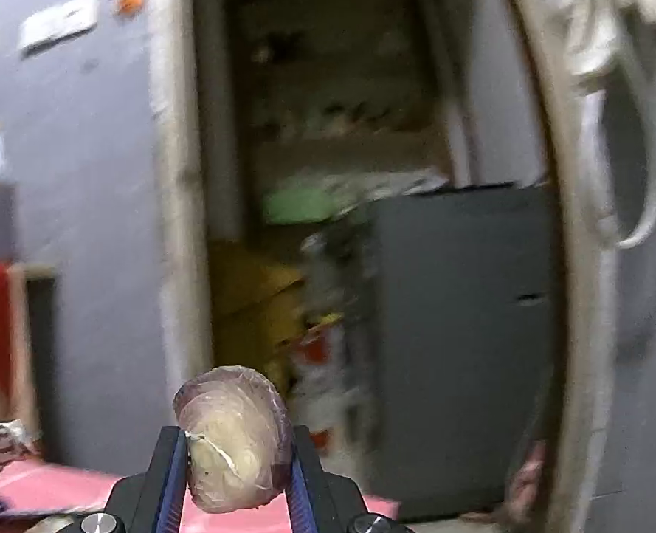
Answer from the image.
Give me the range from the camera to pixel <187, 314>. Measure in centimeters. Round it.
72

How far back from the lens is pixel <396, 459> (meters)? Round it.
1.06

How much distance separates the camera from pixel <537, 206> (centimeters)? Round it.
109

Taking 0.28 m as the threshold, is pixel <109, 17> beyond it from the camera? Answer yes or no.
Yes.

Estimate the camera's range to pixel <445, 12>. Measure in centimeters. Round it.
175

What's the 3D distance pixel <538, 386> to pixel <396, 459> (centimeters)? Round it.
42

